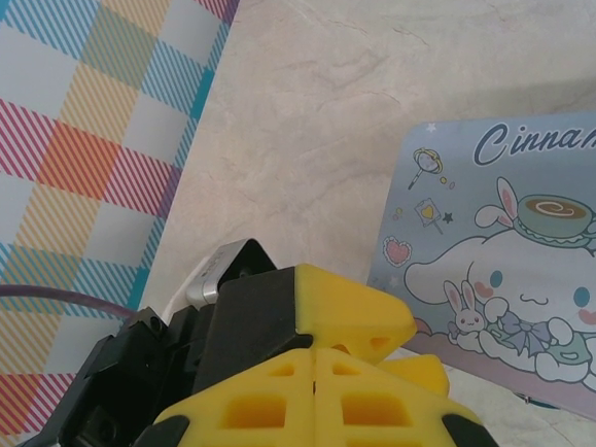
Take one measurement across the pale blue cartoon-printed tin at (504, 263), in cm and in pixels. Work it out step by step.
Actual span ≈ 12.8 cm
Endpoints: (504, 121), (504, 386)
Span in the image = 386 - 121 = 265 px
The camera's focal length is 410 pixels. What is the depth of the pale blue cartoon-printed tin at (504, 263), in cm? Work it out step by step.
Distance = focal length * actual span / span in the image = 410 * 12.8 / 265 = 19.8 cm
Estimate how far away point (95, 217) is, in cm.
59.2
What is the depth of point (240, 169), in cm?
49.9
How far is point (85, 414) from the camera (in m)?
0.113
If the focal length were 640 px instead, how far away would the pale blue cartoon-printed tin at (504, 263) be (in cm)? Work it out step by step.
Distance = focal length * actual span / span in the image = 640 * 12.8 / 265 = 30.9 cm
